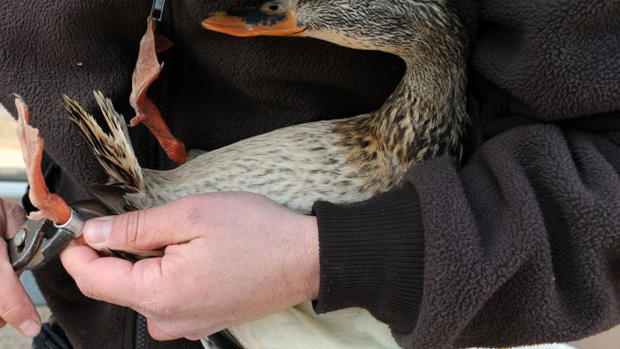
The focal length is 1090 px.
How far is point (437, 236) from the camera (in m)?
0.78
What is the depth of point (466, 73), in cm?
93.2
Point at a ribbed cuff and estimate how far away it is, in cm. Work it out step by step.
Pixel: (372, 257)
Opposite edges: (368, 200), (381, 321)
Size in the image = √((381 - 368)² + (321 - 200)²) = 122 px
Physical size ≈ 9.0 cm
Distance = focal length · physical size / size in the image = 1090 · 9.0 / 122 = 80.4 cm
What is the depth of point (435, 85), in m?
0.94
